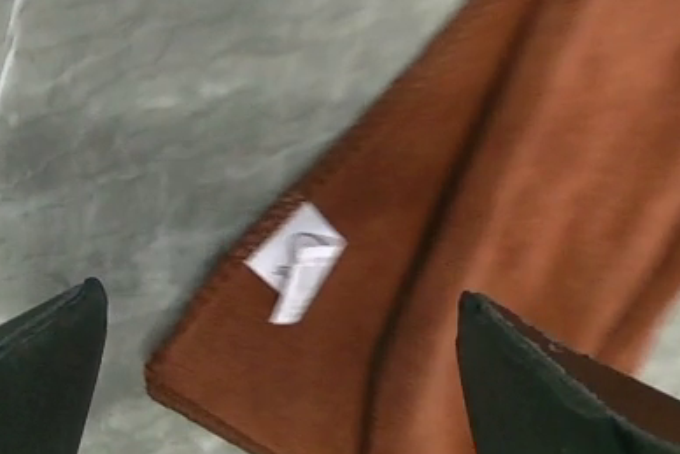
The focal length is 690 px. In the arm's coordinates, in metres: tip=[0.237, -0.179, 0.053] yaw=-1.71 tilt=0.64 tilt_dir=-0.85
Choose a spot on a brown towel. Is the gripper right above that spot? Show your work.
Brown towel: at (556, 165)
Where the gripper would land: (212, 225)
Error right in the picture: about 0.120 m
Error up in the picture: about 0.001 m
Picture right, in the arm's axes = (cos(yaw), sin(yaw)) = (cos(-1.71), sin(-1.71)) = (-0.139, -0.990)
Picture up, in the arm's axes = (-sin(yaw), cos(yaw)) = (0.990, -0.139)
Move = error right * picture right + error up * picture up = 0.120 * (-0.139, -0.990) + 0.001 * (0.990, -0.139) = (-0.016, -0.119) m
Target = tip + move = (0.237, -0.179) + (-0.016, -0.119) = (0.221, -0.298) m
Distance to move = sqrt((-0.016)^2 + (-0.119)^2) = 0.120 m
Lined up (within 0.02 m)? 0.120 >= 0.02, so no
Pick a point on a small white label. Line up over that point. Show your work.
Small white label: at (298, 256)
Where the gripper would land: (212, 225)
Error right in the picture: about 0.025 m
Error up in the picture: about -0.014 m
Picture right, in the arm's axes = (cos(yaw), sin(yaw)) = (cos(-1.71), sin(-1.71)) = (-0.139, -0.990)
Picture up, in the arm's axes = (-sin(yaw), cos(yaw)) = (0.990, -0.139)
Move = error right * picture right + error up * picture up = 0.025 * (-0.139, -0.990) + (-0.014) * (0.990, -0.139) = (-0.017, -0.023) m
Target = tip + move = (0.237, -0.179) + (-0.017, -0.023) = (0.220, -0.202) m
Distance to move = sqrt((-0.017)^2 + (-0.023)^2) = 0.029 m
Lined up before moving (within 0.02 m)? 0.029 >= 0.02, so no
